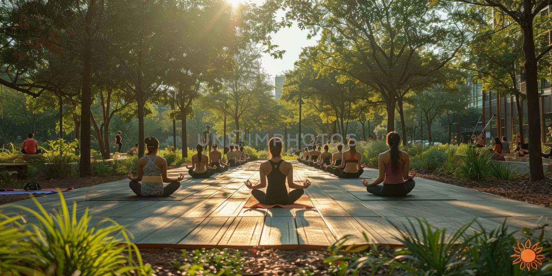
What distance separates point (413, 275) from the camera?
8.52ft

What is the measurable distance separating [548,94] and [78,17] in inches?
1384

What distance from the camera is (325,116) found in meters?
41.4

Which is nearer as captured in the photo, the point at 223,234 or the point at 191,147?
the point at 223,234

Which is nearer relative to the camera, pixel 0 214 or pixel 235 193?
pixel 0 214

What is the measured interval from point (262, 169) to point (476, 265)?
472 centimetres

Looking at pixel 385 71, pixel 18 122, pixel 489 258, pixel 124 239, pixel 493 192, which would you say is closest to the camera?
pixel 489 258

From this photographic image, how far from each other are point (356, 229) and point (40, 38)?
37.2 feet

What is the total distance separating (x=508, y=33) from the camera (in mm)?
25328

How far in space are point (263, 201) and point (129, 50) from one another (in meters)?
14.8

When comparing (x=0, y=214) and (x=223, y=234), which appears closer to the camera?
(x=0, y=214)

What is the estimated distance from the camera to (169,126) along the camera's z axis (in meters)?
73.1

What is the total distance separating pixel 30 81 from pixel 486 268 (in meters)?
27.0

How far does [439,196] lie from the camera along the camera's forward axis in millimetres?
8125

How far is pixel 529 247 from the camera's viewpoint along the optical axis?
2811mm

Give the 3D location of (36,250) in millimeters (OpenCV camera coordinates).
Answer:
(-1736, 814, 2596)

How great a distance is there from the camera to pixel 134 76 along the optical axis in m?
18.9

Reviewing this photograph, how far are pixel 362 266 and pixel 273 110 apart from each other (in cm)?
4009

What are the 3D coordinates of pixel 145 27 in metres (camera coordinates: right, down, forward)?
(-6.22, -5.30, 17.11)

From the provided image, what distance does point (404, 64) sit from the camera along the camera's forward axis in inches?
984

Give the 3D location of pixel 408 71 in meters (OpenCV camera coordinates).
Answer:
(9.22, -4.61, 24.84)

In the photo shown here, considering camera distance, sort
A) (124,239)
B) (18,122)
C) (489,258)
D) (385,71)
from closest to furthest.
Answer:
(489,258) → (124,239) → (385,71) → (18,122)

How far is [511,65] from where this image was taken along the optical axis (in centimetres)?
2416
